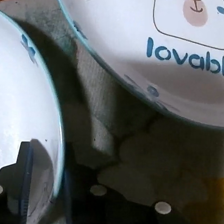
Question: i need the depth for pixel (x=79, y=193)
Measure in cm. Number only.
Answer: 7.9

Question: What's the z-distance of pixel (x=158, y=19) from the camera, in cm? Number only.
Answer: 13.1

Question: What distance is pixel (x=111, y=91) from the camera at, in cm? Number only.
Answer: 13.5

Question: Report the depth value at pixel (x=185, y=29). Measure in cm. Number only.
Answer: 13.1

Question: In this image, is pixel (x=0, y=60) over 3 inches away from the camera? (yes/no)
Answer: yes

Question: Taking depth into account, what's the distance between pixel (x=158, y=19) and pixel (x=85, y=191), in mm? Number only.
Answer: 113

